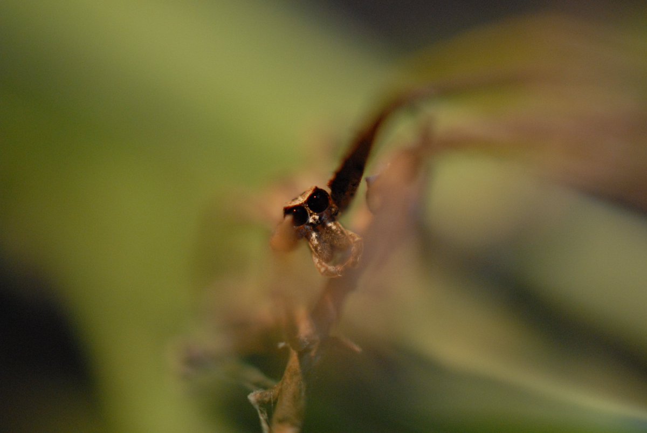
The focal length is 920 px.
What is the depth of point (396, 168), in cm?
5.6
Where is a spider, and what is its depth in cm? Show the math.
Position in the image: (332, 204)
Opposite edges: (312, 260), (408, 93)
Size in the image = √((408 - 312)² + (260 - 93)²) = 193 px
Actual size ≈ 1.0 cm
Distance from the camera = focal length · actual size / size in the image = 920 · 1.0 / 193 = 4.8 cm
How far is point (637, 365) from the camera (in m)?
0.064
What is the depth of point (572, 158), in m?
0.065
